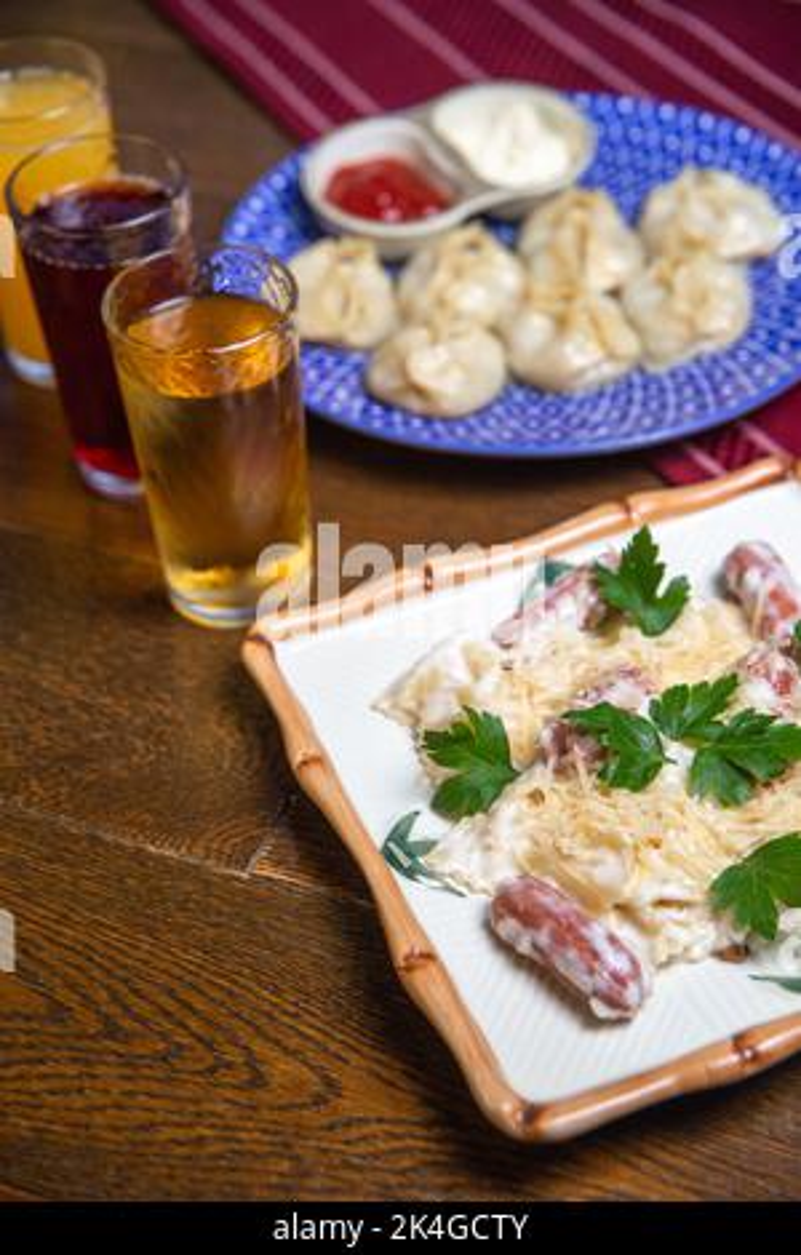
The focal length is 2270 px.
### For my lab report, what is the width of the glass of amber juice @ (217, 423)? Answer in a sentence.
That'd be about 56 millimeters.

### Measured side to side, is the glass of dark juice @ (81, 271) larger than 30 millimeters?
Yes.

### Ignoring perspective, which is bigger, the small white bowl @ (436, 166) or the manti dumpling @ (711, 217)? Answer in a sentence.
That's the small white bowl.

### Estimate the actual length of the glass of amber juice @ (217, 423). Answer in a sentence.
It's about 119 millimeters long.

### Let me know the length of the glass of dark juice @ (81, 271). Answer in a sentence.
It's 121 millimeters long.

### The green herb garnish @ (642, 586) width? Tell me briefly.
About 28 millimeters.

